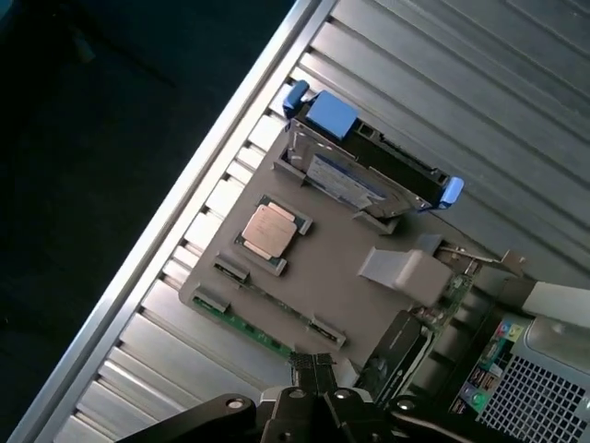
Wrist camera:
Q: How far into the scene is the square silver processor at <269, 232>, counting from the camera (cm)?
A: ~34.9 cm
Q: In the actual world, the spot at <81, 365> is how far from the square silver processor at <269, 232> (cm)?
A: ~23.3 cm
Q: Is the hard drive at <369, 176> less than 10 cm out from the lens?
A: no
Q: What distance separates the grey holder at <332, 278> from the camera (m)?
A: ~0.363 m
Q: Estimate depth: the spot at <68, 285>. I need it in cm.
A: ~117.7 cm
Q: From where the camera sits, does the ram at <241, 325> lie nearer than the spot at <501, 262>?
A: no
